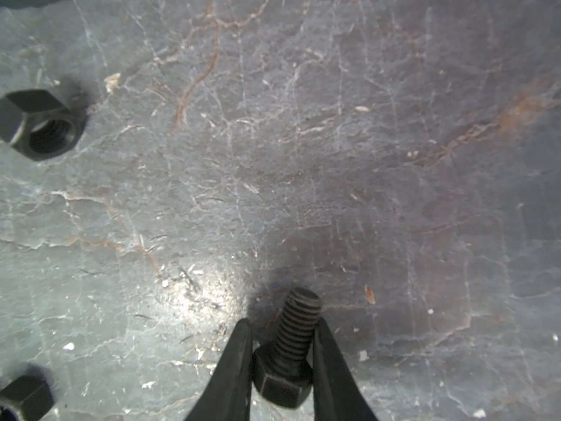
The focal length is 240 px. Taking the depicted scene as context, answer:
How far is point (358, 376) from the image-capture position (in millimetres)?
102

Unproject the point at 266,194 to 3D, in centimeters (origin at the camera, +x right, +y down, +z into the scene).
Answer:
(-0.6, -0.6, 9.3)

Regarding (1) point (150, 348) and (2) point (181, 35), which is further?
(1) point (150, 348)

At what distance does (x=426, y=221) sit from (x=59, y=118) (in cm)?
13.9

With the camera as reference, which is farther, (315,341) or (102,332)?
(102,332)

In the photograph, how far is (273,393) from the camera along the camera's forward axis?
0.065 m

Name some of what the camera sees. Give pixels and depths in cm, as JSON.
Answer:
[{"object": "black screw", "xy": [289, 350], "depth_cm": 8.2}, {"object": "bench", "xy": [426, 182], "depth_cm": 8.7}]

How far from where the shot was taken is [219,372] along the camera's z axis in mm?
68

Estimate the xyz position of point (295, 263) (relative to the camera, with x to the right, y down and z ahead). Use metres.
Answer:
(0.006, 0.020, 0.096)

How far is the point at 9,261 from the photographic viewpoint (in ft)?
0.355

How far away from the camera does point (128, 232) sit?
0.101 meters

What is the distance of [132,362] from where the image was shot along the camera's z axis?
11.0cm

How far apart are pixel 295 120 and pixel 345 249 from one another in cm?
5.1

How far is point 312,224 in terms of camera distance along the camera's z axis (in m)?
0.093

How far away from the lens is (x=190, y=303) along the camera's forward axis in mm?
103

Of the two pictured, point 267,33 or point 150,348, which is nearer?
point 267,33

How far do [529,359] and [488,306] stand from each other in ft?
0.088

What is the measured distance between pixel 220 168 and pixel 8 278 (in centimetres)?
11.1
